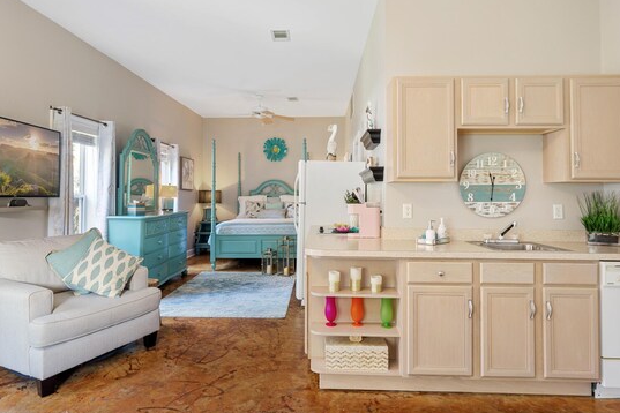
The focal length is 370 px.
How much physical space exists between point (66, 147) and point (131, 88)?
167 cm

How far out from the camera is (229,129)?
7862 mm

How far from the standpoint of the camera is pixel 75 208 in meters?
4.12

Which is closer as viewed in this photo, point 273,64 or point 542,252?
point 542,252

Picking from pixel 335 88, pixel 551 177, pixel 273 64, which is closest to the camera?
pixel 551 177

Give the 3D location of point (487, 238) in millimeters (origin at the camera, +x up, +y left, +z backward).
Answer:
(-236, -1327, -2791)

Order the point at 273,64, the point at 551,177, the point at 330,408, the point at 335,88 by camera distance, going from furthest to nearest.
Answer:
the point at 335,88 > the point at 273,64 > the point at 551,177 > the point at 330,408

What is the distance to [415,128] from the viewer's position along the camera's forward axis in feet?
8.51

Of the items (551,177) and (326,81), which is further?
(326,81)

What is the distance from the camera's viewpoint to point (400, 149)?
2.61m

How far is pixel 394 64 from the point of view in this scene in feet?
9.31

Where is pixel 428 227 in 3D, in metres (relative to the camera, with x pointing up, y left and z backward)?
(-0.16, -0.90, -2.81)

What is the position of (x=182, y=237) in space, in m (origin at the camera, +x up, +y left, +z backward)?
(-0.45, 1.86, -5.51)

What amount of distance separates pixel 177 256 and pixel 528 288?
174 inches

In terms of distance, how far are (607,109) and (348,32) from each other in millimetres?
2362

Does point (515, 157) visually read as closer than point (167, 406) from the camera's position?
No

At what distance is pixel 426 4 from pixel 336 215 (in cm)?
223

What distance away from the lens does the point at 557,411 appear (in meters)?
2.22

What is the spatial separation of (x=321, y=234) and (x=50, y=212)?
2.55 m

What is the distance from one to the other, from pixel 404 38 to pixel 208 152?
19.5ft

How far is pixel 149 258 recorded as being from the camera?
14.8ft

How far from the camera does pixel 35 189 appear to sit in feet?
10.5

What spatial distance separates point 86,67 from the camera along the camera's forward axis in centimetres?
401
